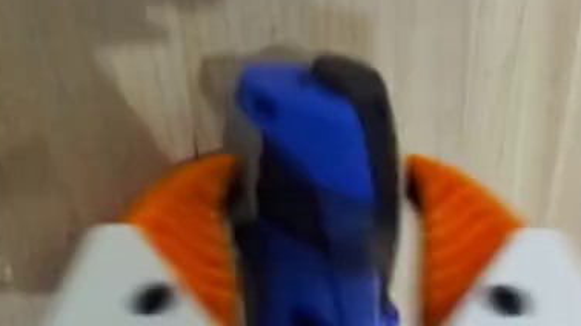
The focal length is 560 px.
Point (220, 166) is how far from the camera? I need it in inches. About 7.2 in.
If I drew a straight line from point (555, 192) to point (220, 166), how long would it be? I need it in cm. Close to 24.6 cm.
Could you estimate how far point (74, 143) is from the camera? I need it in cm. That's 17.0 cm.
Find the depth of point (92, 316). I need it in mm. 116 mm or so.
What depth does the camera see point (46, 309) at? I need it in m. I'd estimate 0.179 m.
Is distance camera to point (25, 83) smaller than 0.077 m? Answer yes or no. No
